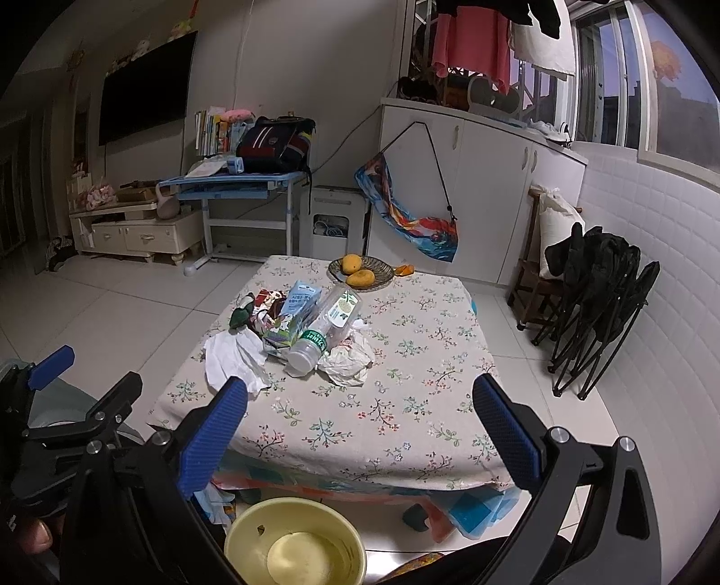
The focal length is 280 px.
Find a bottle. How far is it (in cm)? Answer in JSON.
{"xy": [341, 305], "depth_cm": 40.7}
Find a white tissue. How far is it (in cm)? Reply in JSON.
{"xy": [231, 354], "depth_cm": 36.9}
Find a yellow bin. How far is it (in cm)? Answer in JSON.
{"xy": [286, 524], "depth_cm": 39.1}
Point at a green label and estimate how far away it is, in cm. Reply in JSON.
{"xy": [311, 336], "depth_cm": 36.0}
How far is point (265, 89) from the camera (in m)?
1.219
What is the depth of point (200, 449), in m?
0.067
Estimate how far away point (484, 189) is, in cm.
121.9
